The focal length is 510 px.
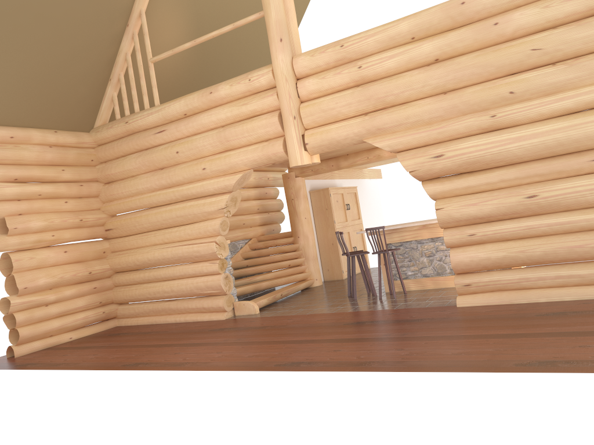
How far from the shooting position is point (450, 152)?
7.55 meters

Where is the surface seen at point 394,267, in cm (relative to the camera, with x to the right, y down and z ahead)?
(190, 89, 1002)

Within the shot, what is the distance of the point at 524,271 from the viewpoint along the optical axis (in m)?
7.26

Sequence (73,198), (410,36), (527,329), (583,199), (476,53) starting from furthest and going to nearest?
(73,198)
(410,36)
(476,53)
(583,199)
(527,329)

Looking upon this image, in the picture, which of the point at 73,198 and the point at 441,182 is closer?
the point at 441,182

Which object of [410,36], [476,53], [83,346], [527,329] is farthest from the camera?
[83,346]

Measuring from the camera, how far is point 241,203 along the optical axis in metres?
13.0

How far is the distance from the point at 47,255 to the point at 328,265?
665cm

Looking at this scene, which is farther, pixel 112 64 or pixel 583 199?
pixel 112 64

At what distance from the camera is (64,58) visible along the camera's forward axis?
400 inches

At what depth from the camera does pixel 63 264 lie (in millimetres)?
10698

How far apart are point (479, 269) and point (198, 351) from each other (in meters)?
4.29

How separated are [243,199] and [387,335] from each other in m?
7.32

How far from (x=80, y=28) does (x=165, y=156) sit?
9.63ft

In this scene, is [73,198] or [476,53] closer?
[476,53]

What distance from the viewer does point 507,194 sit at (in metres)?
7.26

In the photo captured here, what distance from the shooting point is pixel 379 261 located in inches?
373

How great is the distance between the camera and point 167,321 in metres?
10.7

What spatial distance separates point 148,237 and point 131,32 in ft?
14.3

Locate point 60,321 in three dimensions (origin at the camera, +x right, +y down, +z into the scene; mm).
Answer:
(-4765, 1989, 10345)

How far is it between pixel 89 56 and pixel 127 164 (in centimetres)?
230

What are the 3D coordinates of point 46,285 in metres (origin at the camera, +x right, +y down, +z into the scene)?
(-4.95, 1.26, 10.17)

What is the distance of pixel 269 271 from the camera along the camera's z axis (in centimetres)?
1249
